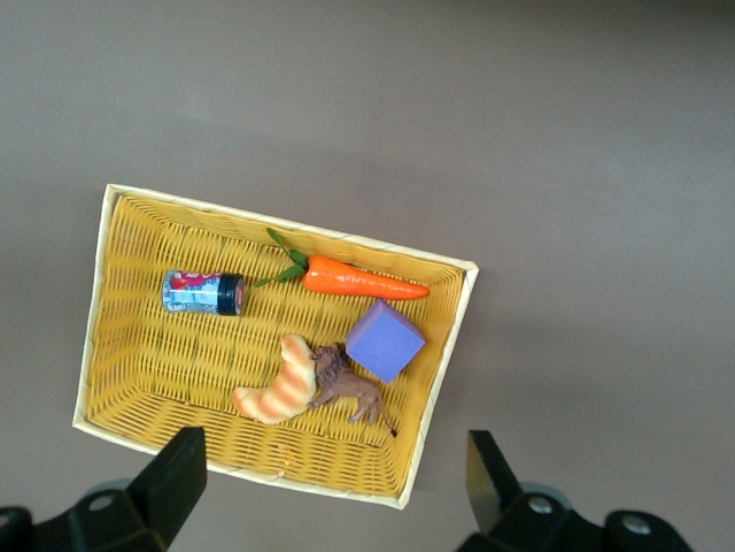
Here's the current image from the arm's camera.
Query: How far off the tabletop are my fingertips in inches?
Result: ~14.4 in
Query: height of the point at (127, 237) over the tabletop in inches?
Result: ~1.7 in
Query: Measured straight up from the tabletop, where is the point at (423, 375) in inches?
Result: ~1.6 in
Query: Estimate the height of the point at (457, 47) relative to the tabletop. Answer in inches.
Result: ~0.0 in
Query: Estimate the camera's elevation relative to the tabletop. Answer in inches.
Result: ~20.5 in
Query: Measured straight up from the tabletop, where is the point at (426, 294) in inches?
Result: ~0.8 in
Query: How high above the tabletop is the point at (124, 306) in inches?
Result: ~1.2 in
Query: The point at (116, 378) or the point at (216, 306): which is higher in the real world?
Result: the point at (216, 306)
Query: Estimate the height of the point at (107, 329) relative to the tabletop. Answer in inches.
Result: ~1.8 in
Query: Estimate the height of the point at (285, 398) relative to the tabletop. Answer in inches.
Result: ~1.5 in
